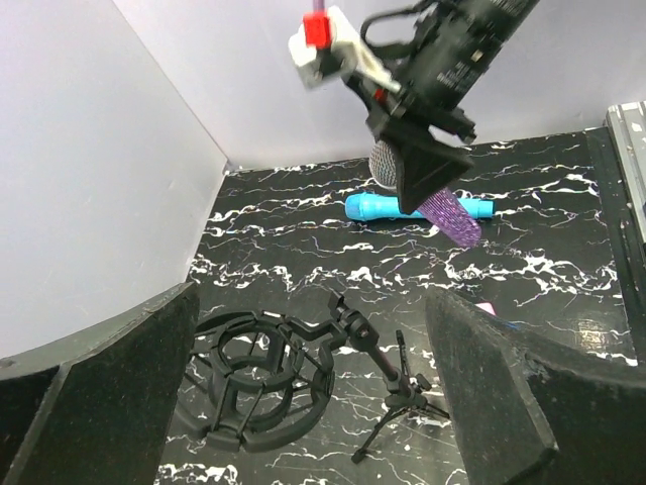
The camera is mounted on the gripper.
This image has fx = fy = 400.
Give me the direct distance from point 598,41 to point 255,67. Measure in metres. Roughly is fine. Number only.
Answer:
0.53
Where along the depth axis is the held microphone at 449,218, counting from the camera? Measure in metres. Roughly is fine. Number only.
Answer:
0.40
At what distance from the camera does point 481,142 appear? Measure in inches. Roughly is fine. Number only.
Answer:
28
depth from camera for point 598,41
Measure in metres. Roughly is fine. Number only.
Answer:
0.56
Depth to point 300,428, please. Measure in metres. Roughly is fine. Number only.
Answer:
0.21
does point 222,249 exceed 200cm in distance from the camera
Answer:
No.
